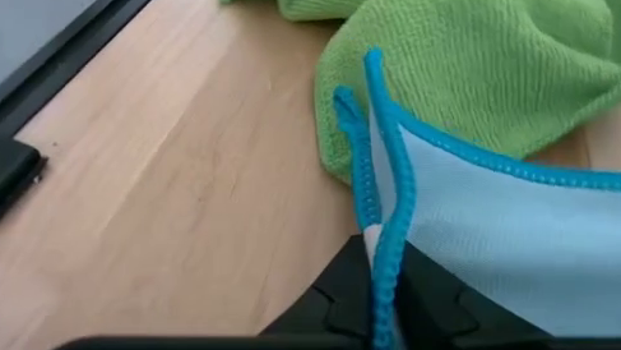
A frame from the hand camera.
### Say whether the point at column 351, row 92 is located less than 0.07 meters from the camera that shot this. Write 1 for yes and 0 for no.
0

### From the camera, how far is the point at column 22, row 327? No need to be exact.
0.09 meters.

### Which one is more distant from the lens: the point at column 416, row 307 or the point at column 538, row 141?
The point at column 538, row 141.

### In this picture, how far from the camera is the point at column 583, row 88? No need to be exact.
0.13 meters.

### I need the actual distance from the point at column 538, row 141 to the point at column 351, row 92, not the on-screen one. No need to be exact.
0.07 meters.

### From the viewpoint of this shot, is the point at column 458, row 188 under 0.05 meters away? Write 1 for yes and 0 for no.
0

